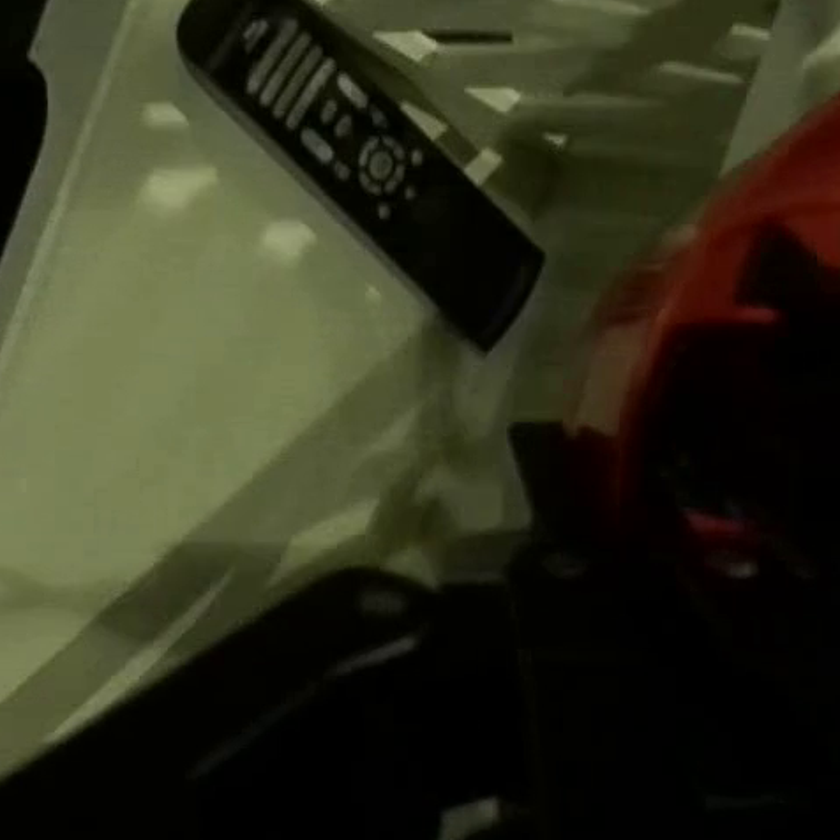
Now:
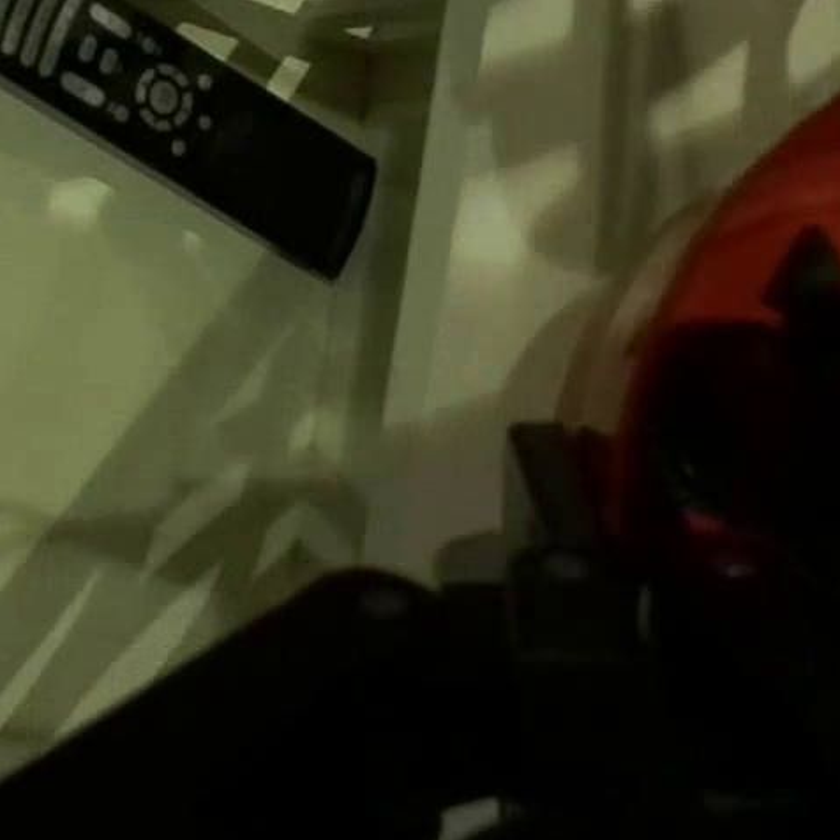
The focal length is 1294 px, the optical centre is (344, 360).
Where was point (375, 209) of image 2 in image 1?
[535, 298]
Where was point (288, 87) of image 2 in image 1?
[481, 174]
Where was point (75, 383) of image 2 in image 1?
[246, 400]
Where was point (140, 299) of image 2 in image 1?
[316, 336]
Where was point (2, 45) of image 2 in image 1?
[261, 95]
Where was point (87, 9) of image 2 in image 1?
[335, 78]
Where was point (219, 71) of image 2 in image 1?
[429, 150]
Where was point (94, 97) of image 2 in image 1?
[325, 154]
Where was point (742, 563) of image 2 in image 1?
on the gripper
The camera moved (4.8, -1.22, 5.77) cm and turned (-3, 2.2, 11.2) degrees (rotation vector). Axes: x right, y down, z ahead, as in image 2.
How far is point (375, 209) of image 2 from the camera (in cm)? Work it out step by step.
In image 1: (535, 298)
Lens distortion: small
Corrected for the turn = (535, 298) rotated by (3, -2.2, -11.2) degrees = (463, 200)
Parallax in x = 463 - 375 = 88 px
Pixels from centre = 463 - 344 = 119 px
Depth = (focal length · move right - pixels from centre · move ahead) / parallax = (1294 · 4.8 - 119 · 5.77) / 88 = (6211.2 - 686.63) / 88 = 5524.57 / 88 = 62.8 cm
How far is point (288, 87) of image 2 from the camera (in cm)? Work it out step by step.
In image 1: (481, 174)
Lens distortion: small
Corrected for the turn = (481, 174) rotated by (3, -2.2, -11.2) degrees = (387, 87)
Parallax in x = 387 - 288 = 99 px
Pixels from centre = 387 - 344 = 43 px
Depth = (focal length · move right - pixels from centre · move ahead) / parallax = (1294 · 4.8 - 43 · 5.77) / 99 = (6211.2 - 248.11) / 99 = 5963.09 / 99 = 60.2 cm
